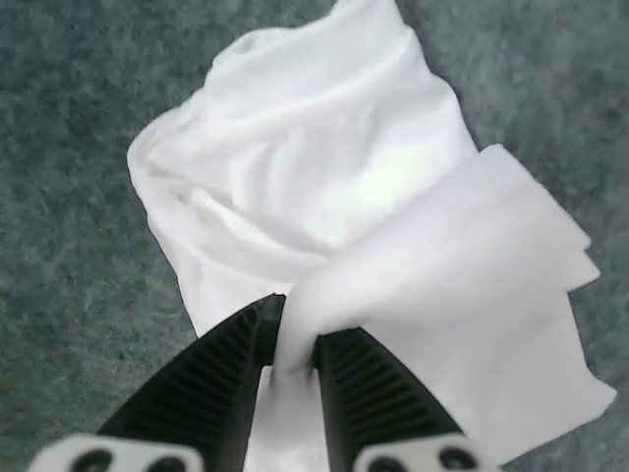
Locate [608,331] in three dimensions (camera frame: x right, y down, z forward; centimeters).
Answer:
(12.4, 4.1, 19.3)

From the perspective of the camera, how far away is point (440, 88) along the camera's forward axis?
15.1 cm

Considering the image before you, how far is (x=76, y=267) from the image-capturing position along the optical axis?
0.173 metres

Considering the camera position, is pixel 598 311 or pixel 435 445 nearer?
pixel 435 445

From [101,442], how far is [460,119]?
5.41 inches

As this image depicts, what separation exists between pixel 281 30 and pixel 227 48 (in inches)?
0.74

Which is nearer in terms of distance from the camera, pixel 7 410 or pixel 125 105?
pixel 125 105

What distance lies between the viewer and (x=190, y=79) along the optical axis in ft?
0.494

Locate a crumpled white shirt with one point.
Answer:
(324, 188)

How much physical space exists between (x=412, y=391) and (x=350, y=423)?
16 mm

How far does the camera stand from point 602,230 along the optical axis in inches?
6.95

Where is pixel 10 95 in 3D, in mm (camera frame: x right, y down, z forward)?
(-107, -48, 151)

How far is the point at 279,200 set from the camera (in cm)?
15.3

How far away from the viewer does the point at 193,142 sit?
14.8cm

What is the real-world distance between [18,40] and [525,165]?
181mm

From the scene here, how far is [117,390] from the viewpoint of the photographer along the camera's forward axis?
0.193m

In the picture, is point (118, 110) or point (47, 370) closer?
point (118, 110)

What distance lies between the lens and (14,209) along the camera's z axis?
164 millimetres
